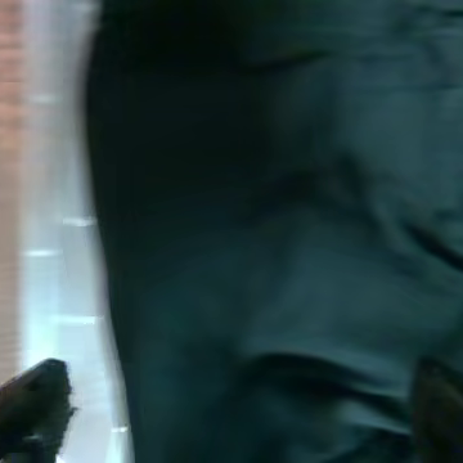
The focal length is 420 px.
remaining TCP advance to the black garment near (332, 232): 0.170 m
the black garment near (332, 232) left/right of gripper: Right
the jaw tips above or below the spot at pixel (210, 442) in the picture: Above
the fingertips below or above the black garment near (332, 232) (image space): Below
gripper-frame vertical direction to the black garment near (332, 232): Down
